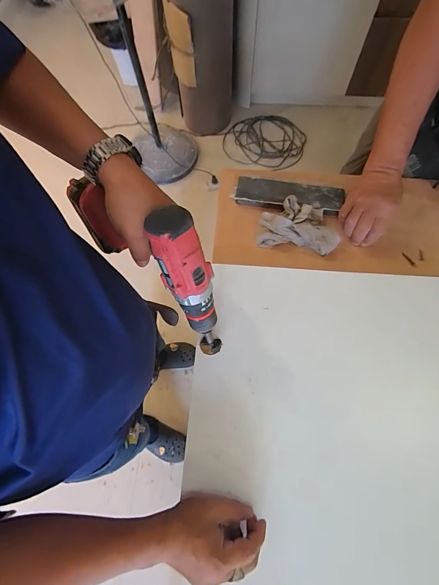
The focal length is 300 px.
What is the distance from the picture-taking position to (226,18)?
1.239 metres

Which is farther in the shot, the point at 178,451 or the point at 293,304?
the point at 178,451

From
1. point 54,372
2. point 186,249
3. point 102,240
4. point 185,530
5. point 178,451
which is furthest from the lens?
point 178,451

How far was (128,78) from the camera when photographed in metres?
1.881

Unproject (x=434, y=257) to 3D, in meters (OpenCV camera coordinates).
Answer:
(0.406, -0.066, 0.568)

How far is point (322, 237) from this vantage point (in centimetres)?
55.7

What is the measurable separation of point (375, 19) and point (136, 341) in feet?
6.068

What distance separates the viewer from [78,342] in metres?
0.262

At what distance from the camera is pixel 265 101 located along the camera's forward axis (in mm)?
1829

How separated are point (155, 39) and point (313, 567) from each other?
2.026m

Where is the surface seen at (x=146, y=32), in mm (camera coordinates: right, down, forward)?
(-361, -1288, 1492)

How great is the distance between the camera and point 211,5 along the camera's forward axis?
1.230 meters

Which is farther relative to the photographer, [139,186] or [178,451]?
[178,451]

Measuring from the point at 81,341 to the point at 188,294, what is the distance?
13.2cm

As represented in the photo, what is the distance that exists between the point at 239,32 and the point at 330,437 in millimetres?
2144

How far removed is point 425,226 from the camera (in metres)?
0.598

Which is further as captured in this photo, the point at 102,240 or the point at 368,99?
the point at 368,99

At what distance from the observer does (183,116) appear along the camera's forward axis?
175.5cm

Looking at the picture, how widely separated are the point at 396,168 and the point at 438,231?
16.7cm

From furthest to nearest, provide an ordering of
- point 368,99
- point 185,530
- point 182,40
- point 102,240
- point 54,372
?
point 368,99 > point 182,40 > point 102,240 > point 185,530 > point 54,372

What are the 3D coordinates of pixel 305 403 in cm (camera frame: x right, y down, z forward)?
(14.6, 19.0, 51.4)

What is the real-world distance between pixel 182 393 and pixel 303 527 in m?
0.845

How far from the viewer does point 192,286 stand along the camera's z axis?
13.70 inches
